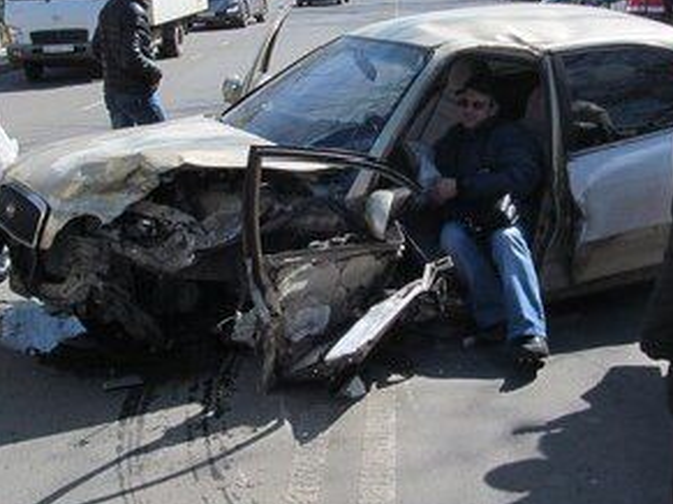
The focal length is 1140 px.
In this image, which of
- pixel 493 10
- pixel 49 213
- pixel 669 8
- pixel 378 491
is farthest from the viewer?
pixel 669 8

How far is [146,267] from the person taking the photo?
471 cm

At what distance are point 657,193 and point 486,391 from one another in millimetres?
1391

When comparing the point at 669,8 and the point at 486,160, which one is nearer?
the point at 486,160

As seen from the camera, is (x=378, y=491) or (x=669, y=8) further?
(x=669, y=8)

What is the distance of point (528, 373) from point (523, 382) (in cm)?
8

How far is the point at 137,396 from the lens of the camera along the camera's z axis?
4773 millimetres

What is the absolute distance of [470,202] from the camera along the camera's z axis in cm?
513

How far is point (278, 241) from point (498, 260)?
979mm

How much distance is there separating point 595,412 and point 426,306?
91 cm

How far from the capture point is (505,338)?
5.08 meters

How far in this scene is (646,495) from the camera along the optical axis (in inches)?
152

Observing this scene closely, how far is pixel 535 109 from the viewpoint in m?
5.64

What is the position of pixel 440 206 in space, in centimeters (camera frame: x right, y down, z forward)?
(48, -21, 524)

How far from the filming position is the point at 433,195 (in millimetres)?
5058

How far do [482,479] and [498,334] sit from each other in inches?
48.6

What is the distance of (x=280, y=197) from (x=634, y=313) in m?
2.01

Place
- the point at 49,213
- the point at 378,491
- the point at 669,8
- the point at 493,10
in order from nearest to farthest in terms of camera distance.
the point at 378,491
the point at 49,213
the point at 493,10
the point at 669,8

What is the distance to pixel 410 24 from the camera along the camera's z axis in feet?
19.0

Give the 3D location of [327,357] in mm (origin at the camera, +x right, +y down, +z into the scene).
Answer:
(-37, 409, 4534)

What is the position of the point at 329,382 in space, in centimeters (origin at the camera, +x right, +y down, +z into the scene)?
(-3, 53, 476)

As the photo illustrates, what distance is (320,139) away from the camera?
17.2 feet
